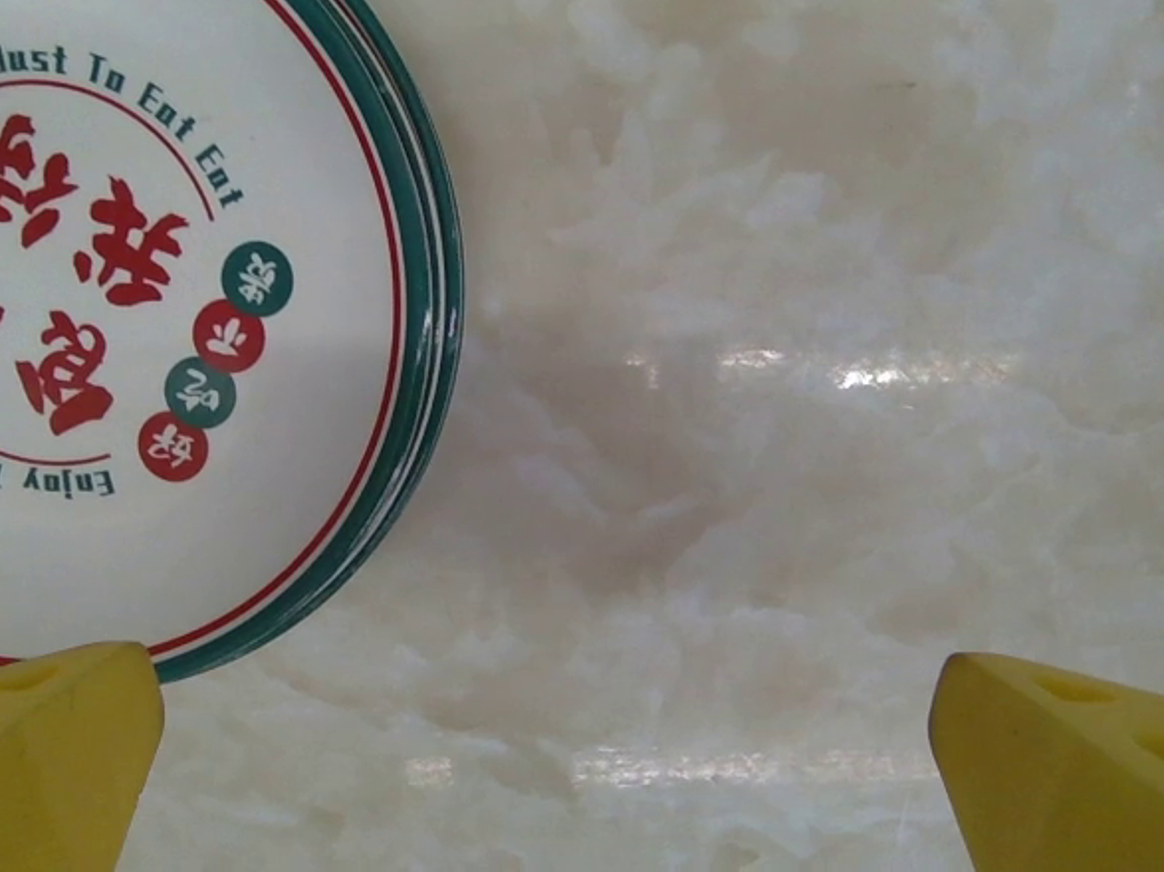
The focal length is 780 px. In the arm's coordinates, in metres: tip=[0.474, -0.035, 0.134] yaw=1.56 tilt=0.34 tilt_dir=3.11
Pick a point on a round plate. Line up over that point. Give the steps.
Round plate: at (187, 308)
Where the gripper would land: (540, 480)
Gap right in the image ≈ -0.079 m
Gap up in the image ≈ 0.045 m
Image right, in the arm's axes = (cos(yaw), sin(yaw)) = (cos(1.56), sin(1.56)) = (0.011, 1.000)
Image up, in the arm's axes = (-sin(yaw), cos(yaw)) = (-1.000, 0.011)
Move = gap right × image right + gap up × image up = -0.079 × (0.011, 1.000) + 0.045 × (-1.000, 0.011) = (-0.046, -0.079) m
New position = tip + move = (0.474, -0.035) + (-0.046, -0.079) = (0.428, -0.114) m
Length of the move = √((-0.046)² + (-0.079)²) = 0.091 m
Already lined up (within 0.02 m)? 0.091 ≥ 0.02, so no
